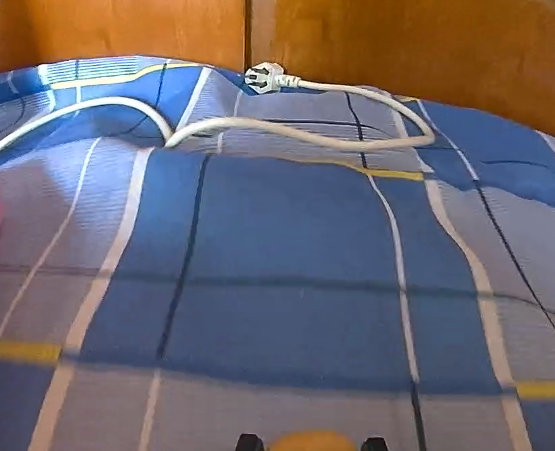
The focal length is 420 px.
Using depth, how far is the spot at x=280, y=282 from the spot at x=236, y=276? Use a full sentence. The segment joining the spot at x=280, y=282 and the spot at x=236, y=276 has a length of 0.8 inches.
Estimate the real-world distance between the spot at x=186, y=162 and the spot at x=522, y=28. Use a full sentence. Between the spot at x=186, y=162 and the spot at x=522, y=28, the distance is 14.1 inches.
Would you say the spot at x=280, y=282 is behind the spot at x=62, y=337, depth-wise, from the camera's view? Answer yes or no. yes
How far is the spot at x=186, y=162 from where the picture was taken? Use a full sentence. The camera's distance to the spot at x=186, y=162 comes out to 8.9 inches.
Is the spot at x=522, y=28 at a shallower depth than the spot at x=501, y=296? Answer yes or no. no
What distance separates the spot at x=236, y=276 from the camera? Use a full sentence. Seen from the camera, the spot at x=236, y=276 lies at a depth of 7.1 inches.
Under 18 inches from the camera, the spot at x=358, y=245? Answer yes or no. yes
